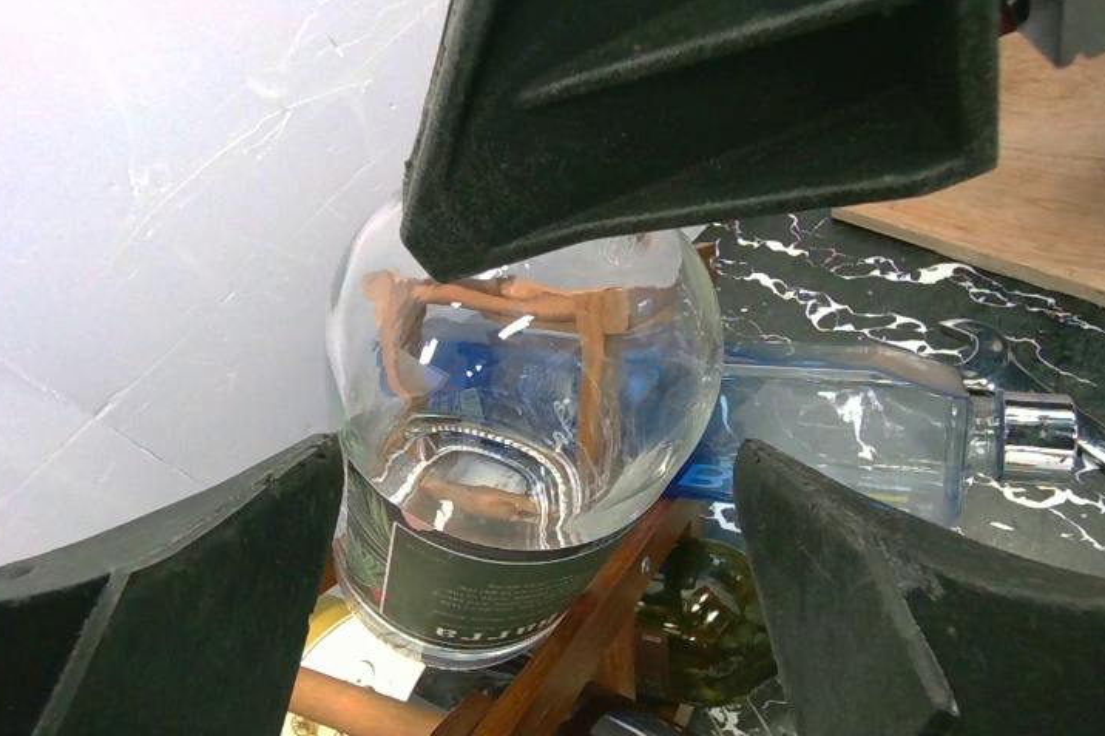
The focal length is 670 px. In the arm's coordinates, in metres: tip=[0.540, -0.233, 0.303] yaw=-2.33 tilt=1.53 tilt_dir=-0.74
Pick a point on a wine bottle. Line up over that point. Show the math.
Wine bottle: at (523, 412)
Where the gripper would land: (537, 451)
Offset right in the image ≈ 0.008 m, after correcting for the viewing angle (in raw pixels, the point is left of the landing spot)
Offset up in the image ≈ -0.007 m, after correcting for the viewing angle (in raw pixels, the point is above the landing spot)
Image right, in the arm's axes = (cos(yaw), sin(yaw)) = (cos(-2.33), sin(-2.33)) = (-0.688, -0.725)
Image up, in the arm's axes = (-sin(yaw), cos(yaw)) = (0.725, -0.688)
Move = offset right · image right + offset up · image up = 0.008 · (-0.688, -0.725) + (-0.007) · (0.725, -0.688) = (-0.011, -0.001) m
New position = tip + move = (0.540, -0.233) + (-0.011, -0.001) = (0.529, -0.234) m
Distance to move = √((-0.011)² + (-0.001)²) = 0.011 m
Already lined up (within 0.02 m)? 0.011 < 0.02, so yes
